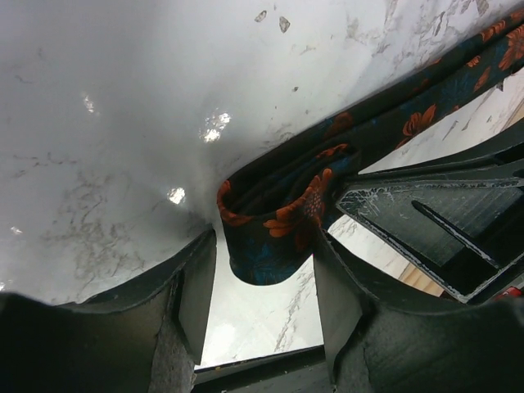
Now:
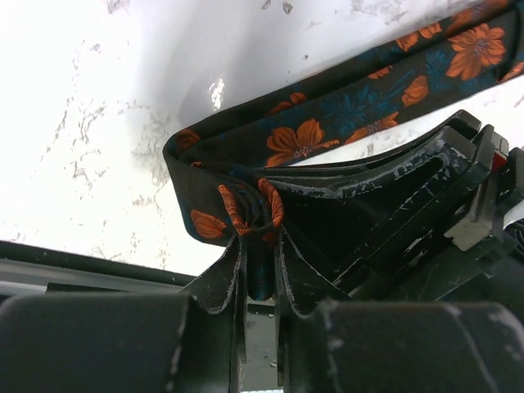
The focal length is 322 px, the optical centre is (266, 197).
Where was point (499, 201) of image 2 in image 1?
moved
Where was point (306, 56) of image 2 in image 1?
[296, 89]
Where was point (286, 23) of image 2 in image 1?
[281, 44]
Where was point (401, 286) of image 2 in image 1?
moved
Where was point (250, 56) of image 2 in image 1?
[234, 86]
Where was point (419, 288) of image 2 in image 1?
moved
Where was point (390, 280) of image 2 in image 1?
moved
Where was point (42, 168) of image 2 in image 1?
out of view
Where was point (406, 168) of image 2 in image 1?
moved
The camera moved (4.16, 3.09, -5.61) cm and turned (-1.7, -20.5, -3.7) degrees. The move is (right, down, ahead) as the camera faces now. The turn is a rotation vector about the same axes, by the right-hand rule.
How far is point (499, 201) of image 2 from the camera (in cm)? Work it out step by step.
Same point in image 1: it moved, so can't triangulate
Depth ~ 9.5 cm
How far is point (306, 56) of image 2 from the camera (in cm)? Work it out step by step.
Same point in image 1: (296, 89)
Lens distortion: small
Corrected for the turn = (296, 89) rotated by (1.7, 20.5, 3.7) degrees = (431, 72)
Shift in x = 431 - 306 = 125 px
Pixels from centre = 431 - 266 = 165 px
Depth = (focal length * move right - pixels from centre * move ahead) / shift = (322 * 4.16 - 165 * (-5.61)) / 125 = (1339.52 - (-925.65)) / 125 = 2265.17 / 125 = 18.1 cm
